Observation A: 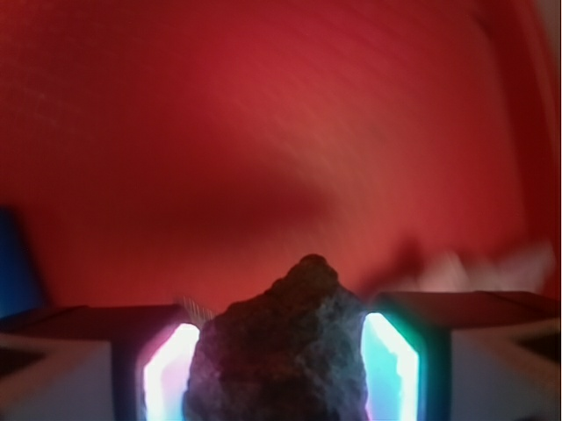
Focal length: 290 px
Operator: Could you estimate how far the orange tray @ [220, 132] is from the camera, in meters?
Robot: 0.115 m
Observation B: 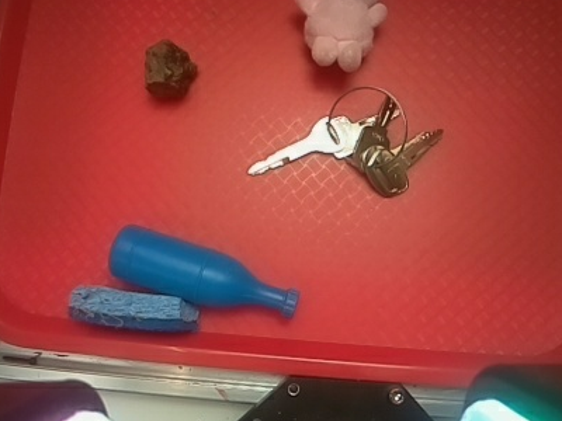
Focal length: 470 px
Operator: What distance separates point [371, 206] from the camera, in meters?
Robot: 0.297 m
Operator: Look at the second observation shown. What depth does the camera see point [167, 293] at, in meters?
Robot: 0.271 m
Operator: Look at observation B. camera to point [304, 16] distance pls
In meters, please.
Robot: 0.316 m
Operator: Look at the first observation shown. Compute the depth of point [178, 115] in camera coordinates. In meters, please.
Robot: 0.112 m
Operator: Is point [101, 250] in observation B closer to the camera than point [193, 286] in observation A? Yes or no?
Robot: No
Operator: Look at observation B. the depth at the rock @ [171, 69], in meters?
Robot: 0.280 m
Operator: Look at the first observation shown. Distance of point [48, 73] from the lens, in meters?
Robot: 0.105 m
